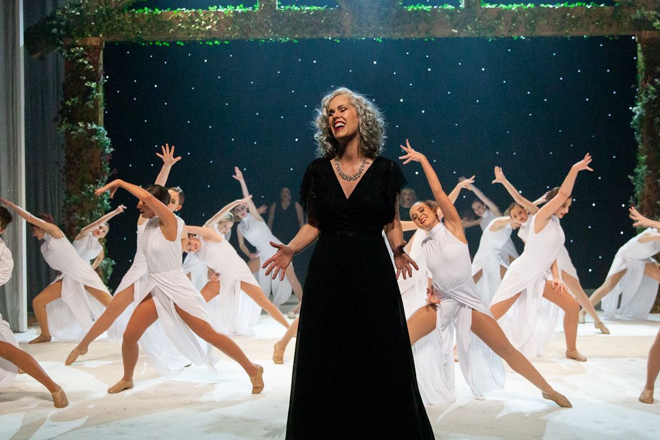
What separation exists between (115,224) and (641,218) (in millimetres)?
8458

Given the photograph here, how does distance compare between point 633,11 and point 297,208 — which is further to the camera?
point 297,208

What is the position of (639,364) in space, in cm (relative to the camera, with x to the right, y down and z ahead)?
(257, 119, 635)

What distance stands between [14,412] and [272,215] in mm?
6752

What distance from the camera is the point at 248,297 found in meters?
8.29

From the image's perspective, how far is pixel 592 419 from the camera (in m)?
4.56

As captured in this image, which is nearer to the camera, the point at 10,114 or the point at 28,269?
the point at 10,114

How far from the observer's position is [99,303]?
783 centimetres

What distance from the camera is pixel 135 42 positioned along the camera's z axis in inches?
391

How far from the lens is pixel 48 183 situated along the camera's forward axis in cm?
1003

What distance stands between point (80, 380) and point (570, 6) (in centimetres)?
723

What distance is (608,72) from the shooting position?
36.5ft

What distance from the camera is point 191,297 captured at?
539 centimetres

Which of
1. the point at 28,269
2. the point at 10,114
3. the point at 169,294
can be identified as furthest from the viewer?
the point at 28,269

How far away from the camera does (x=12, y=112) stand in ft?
27.8

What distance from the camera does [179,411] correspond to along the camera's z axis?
489cm

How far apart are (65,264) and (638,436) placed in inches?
215

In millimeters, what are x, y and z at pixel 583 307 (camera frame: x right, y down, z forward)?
(2619, 898, 7922)

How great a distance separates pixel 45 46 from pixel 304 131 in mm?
3738

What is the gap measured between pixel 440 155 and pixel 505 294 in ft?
17.3

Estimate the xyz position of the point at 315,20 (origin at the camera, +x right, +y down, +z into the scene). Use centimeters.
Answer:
(-19, -252, 974)

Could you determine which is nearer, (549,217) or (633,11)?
(549,217)

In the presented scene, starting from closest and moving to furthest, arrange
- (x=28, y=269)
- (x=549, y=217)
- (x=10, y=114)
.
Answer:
(x=549, y=217)
(x=10, y=114)
(x=28, y=269)
